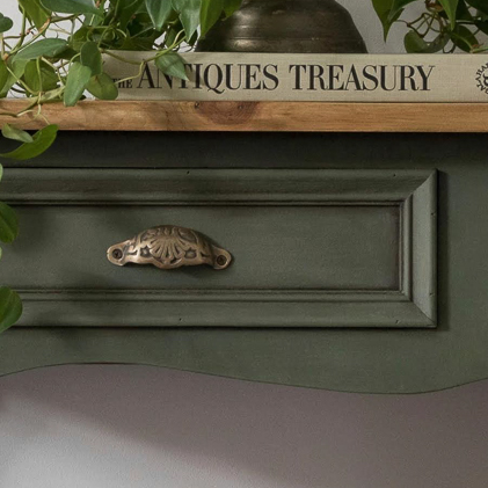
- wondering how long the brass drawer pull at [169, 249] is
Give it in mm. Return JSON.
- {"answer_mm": 87}
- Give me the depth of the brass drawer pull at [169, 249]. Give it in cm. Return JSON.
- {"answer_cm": 106.1}
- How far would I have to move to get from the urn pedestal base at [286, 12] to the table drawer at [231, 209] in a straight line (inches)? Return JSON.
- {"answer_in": 7.2}
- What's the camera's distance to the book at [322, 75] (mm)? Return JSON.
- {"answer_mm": 1078}
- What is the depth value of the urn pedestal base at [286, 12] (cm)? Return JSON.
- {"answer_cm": 116.5}
